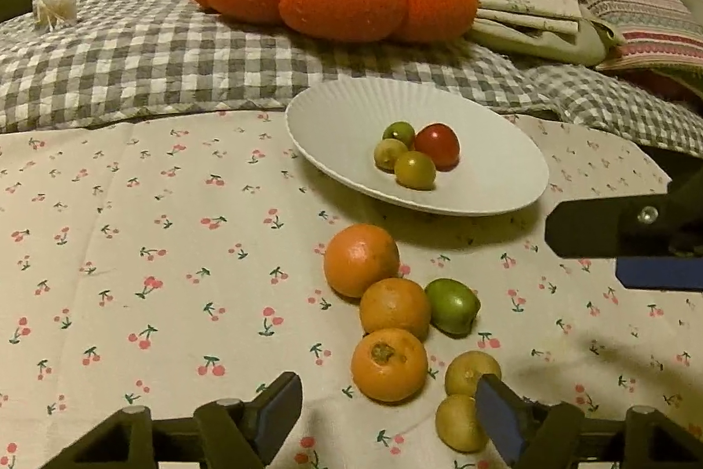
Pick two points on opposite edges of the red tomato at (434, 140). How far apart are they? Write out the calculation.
Real size ≈ 4.0 cm
Endpoints: (421, 129), (458, 161)
Apparent size = √((458 - 421)² + (161 - 129)²) = 49 px
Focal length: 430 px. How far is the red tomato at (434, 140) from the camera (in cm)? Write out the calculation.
Depth = focal length · real size / apparent size = 430 · 4.0 / 49 = 35.1 cm
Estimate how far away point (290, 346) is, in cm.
21.1
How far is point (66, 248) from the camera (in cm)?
22.1
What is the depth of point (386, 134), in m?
0.341
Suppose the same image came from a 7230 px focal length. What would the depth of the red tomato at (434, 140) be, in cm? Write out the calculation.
Depth = focal length · real size / apparent size = 7230 · 4.0 / 49 = 590.2 cm
